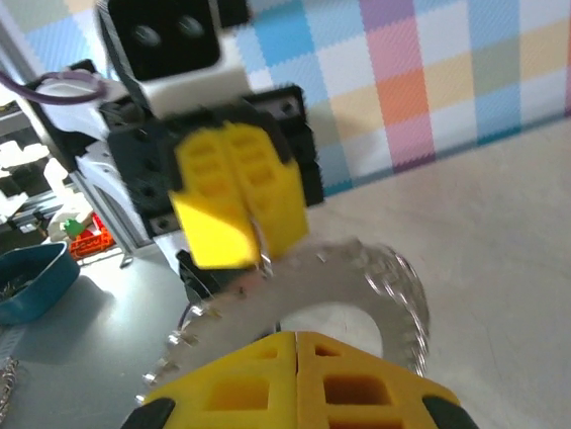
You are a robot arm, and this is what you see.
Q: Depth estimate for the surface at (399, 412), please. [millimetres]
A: approximately 60 millimetres
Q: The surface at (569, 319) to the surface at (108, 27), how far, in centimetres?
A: approximately 48.4 centimetres
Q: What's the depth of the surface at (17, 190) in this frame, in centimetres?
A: approximately 122.3 centimetres
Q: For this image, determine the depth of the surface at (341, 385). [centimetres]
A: approximately 7.2 centimetres
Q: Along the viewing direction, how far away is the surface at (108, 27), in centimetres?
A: approximately 15.7 centimetres
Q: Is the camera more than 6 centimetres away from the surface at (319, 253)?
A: yes
